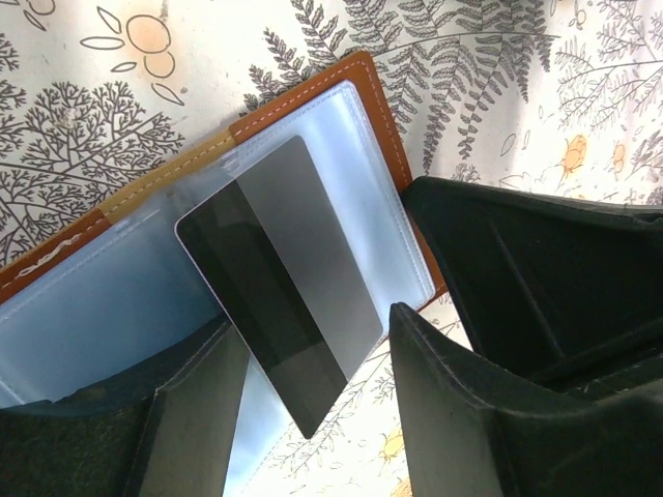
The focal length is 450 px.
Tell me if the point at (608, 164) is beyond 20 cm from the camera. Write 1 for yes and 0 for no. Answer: 1
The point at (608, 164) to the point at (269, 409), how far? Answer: 23.0 cm
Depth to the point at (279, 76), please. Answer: 14.1 cm
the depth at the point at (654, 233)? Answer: 11.4 cm
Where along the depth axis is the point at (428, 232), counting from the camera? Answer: 16.4 cm
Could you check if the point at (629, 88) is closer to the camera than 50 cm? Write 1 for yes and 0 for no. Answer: 1
